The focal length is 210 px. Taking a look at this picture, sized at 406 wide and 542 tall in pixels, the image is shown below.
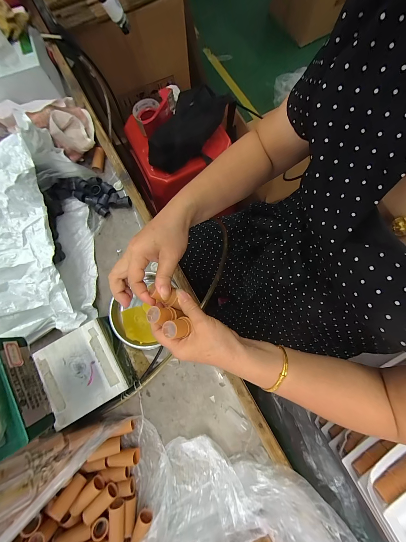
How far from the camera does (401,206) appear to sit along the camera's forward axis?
0.631 ft

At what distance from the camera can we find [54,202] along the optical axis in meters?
0.417

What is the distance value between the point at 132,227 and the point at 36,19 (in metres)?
0.654

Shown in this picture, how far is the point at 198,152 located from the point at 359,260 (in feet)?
1.911

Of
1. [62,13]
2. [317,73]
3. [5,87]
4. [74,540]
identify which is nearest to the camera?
[317,73]

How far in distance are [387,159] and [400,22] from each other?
0.284ft

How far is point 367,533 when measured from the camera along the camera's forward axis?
0.479 meters

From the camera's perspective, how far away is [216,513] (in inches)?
11.84

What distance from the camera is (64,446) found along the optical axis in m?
0.304

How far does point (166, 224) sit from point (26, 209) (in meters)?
0.221

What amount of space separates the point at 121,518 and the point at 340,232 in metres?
0.485

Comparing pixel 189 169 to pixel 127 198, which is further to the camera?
pixel 189 169

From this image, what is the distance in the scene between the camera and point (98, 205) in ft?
1.384

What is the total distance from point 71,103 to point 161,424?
653 mm

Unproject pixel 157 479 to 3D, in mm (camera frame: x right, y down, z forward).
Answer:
(-72, 326, 337)

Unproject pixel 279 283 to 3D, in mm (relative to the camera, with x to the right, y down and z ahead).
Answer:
(124, 20, 350)

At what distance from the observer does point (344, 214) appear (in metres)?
0.186

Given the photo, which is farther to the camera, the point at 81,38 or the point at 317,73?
the point at 81,38

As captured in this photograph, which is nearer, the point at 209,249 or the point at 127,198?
the point at 127,198

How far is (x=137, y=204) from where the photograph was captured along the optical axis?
0.414m

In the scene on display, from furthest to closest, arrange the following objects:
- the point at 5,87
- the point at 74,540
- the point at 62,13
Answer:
the point at 62,13
the point at 5,87
the point at 74,540

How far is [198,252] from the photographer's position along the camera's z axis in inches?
19.73

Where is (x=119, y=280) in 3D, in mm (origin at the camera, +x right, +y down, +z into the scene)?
(-106, 11, 271)
